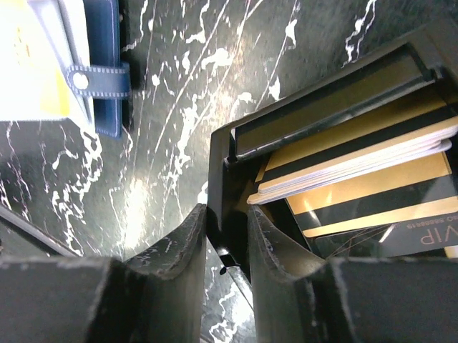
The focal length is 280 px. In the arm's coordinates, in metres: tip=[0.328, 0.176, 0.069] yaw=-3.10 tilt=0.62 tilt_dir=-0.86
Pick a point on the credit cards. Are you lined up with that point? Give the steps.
Credit cards: at (365, 164)
Going straight down, the gripper lands at: (264, 171)
Error right in the image ≈ 0.061 m
Error up in the image ≈ 0.036 m
Image right, in the arm's axes = (cos(yaw), sin(yaw)) = (cos(-3.10), sin(-3.10)) = (-0.999, -0.042)
Image up, in the arm's axes = (-sin(yaw), cos(yaw)) = (0.042, -0.999)
Move = error right × image right + error up × image up = 0.061 × (-0.999, -0.042) + 0.036 × (0.042, -0.999) = (-0.059, -0.039) m
New position = tip + move = (0.328, 0.176) + (-0.059, -0.039) = (0.269, 0.137) m
Distance to move = √((-0.059)² + (-0.039)²) = 0.071 m
Lined up (within 0.02 m)? 0.071 ≥ 0.02, so no
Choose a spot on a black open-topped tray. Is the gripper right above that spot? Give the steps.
Black open-topped tray: at (322, 107)
Going straight down, the gripper lands at: (264, 171)
Error right in the image ≈ 0.041 m
Error up in the image ≈ 0.056 m
Image right, in the arm's axes = (cos(yaw), sin(yaw)) = (cos(-3.10), sin(-3.10)) = (-0.999, -0.042)
Image up, in the arm's axes = (-sin(yaw), cos(yaw)) = (0.042, -0.999)
Move = error right × image right + error up × image up = 0.041 × (-0.999, -0.042) + 0.056 × (0.042, -0.999) = (-0.039, -0.058) m
New position = tip + move = (0.328, 0.176) + (-0.039, -0.058) = (0.289, 0.118) m
Distance to move = √((-0.039)² + (-0.058)²) = 0.070 m
Lined up (within 0.02 m)? 0.070 ≥ 0.02, so no
